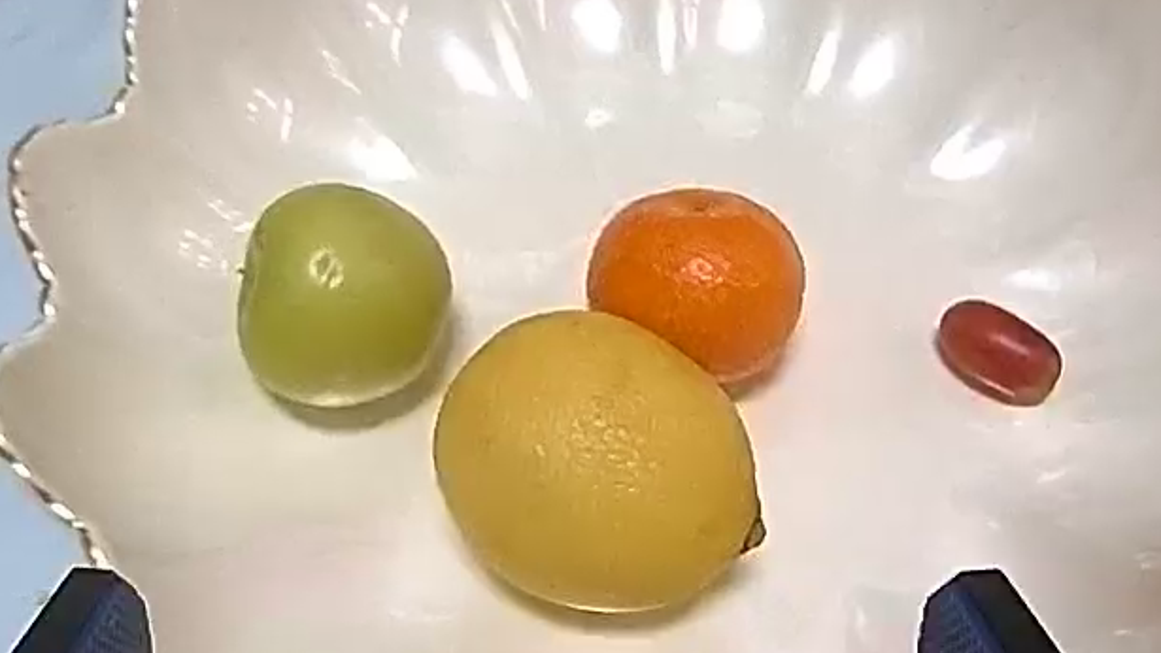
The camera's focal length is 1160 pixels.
From what you can see on screen, is the lemon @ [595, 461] up or down from the orange @ [699, 265]? Answer in JSON. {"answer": "down"}
In terms of width, is the lemon smaller than 100 millimetres? Answer in JSON. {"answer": true}
